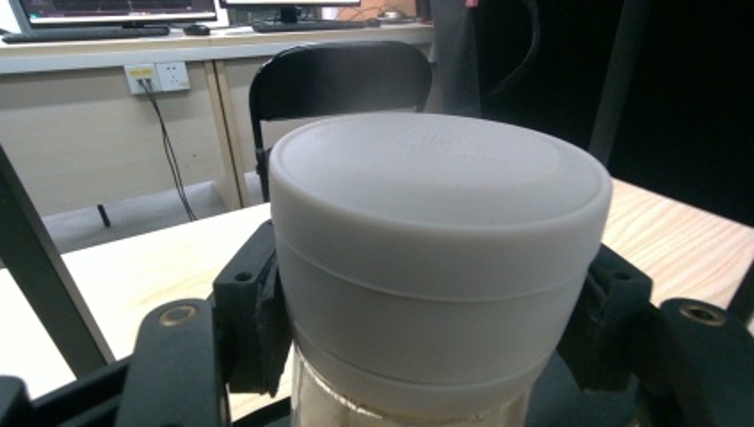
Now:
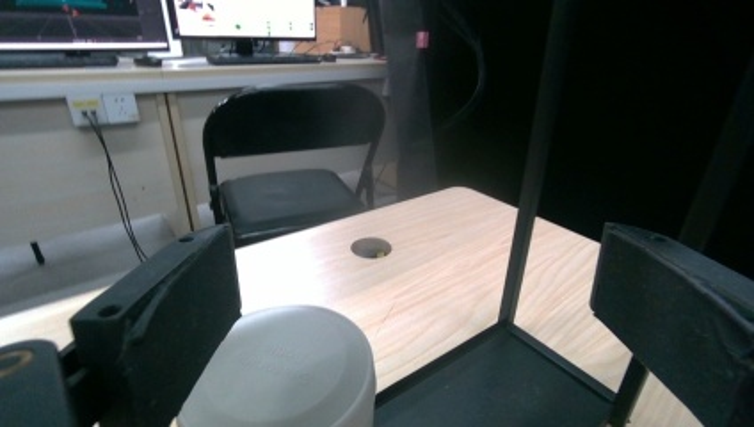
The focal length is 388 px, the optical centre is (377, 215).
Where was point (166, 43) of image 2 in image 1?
[213, 13]
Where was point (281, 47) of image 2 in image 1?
[325, 14]
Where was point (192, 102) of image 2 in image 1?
[239, 69]
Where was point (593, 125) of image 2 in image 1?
[663, 83]
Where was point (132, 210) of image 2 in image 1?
[185, 177]
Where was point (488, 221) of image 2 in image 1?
hidden
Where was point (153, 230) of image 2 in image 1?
[204, 197]
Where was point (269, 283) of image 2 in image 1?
hidden
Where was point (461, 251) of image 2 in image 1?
hidden
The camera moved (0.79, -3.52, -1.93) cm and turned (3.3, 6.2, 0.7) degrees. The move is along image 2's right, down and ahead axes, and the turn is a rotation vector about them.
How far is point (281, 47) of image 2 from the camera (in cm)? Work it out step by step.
Same point in image 1: (325, 14)
Lens distortion: small
With the camera's turn undone = (325, 14) rotated by (-3.3, -6.2, -0.7) degrees = (281, 39)
Parallax in y = 39 − 47 = -8 px, too small to triangulate
Depth by eye ≈ 187.6 cm
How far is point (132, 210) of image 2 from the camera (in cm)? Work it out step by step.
Same point in image 1: (185, 177)
Lens distortion: small
With the camera's turn undone = (185, 177) rotated by (-3.3, -6.2, -0.7) degrees = (130, 201)
Parallax in y = 201 − 210 = -9 px, too small to triangulate
Depth by eye ≈ 141.5 cm
